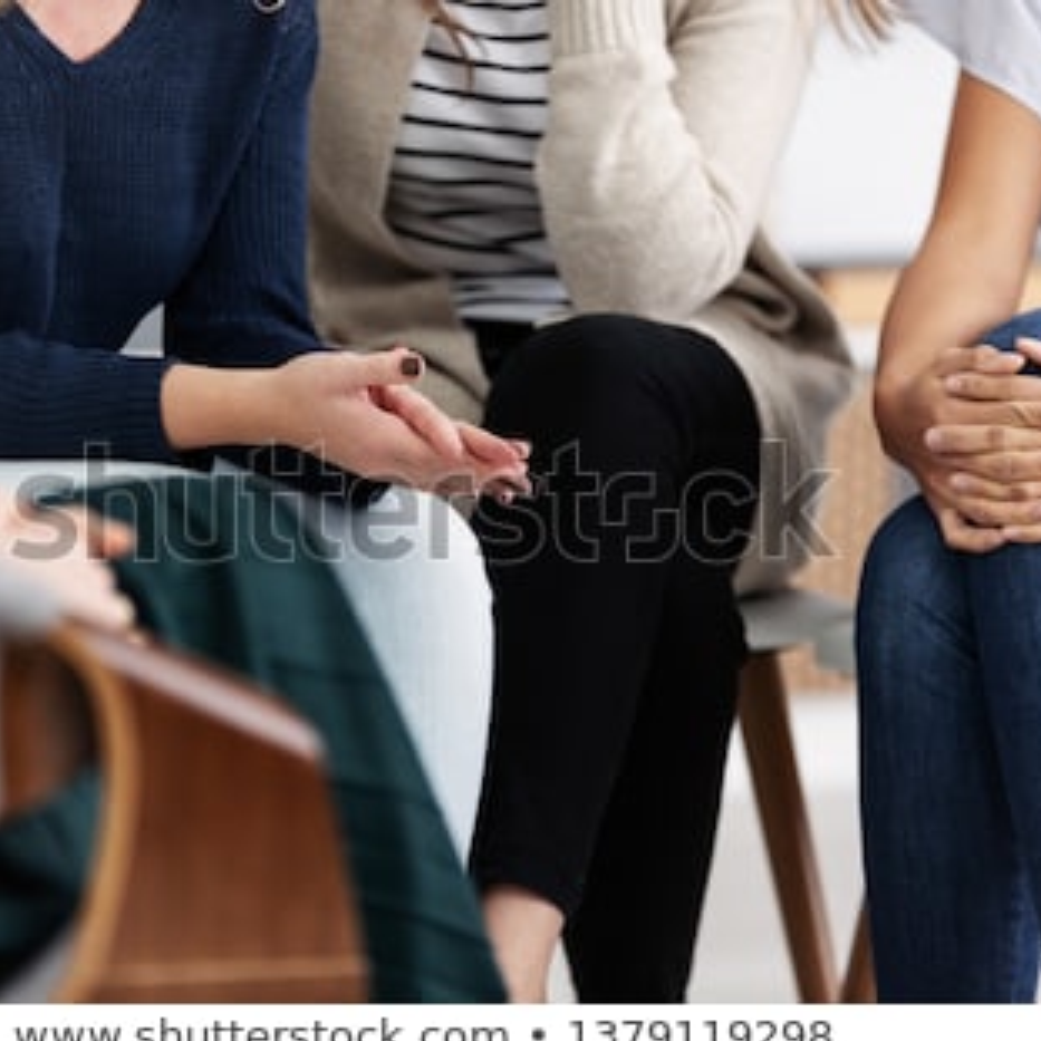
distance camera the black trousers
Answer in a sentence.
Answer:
Along the camera's viewing axis, the black trousers is 2.68 metres out.
